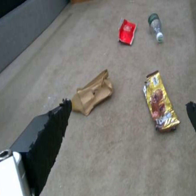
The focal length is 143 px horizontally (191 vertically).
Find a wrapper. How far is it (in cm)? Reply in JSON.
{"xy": [161, 101], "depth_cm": 49.3}
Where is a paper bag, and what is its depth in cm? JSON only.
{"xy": [93, 93], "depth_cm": 54.8}
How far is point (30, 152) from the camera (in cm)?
6.9
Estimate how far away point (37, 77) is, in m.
0.78
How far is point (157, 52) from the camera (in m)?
0.68
